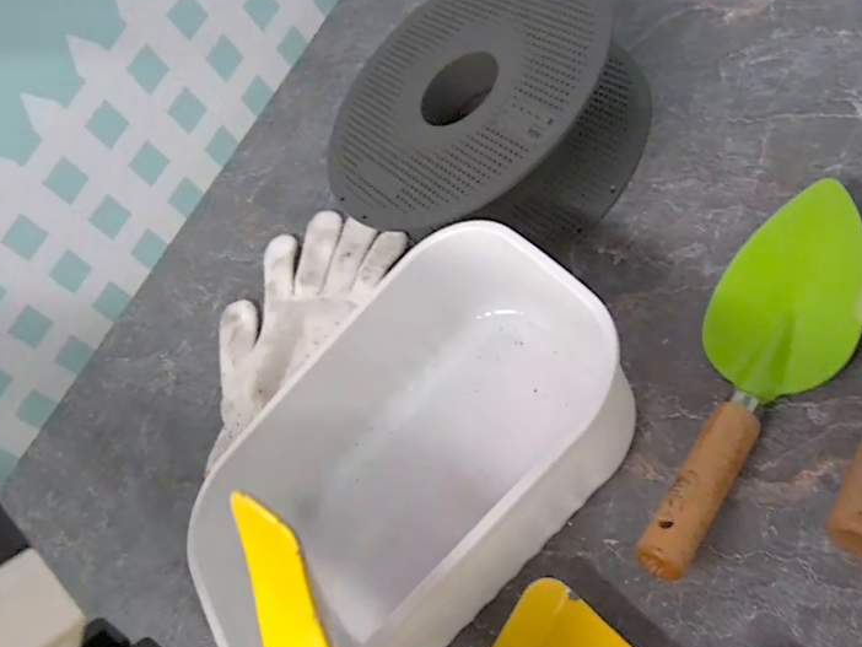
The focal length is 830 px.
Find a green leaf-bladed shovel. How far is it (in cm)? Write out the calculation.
Pixel: (780, 324)
Edges: (637, 550), (855, 207)
Apparent size = √((855 − 637)² + (550 − 207)²) = 406 px
Physical size ≈ 18.8 cm
Distance = focal length × physical size / apparent size = 830 × 18.8 / 406 = 38.4 cm
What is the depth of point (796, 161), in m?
0.438
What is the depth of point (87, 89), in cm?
72.6
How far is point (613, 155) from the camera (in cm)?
50.7
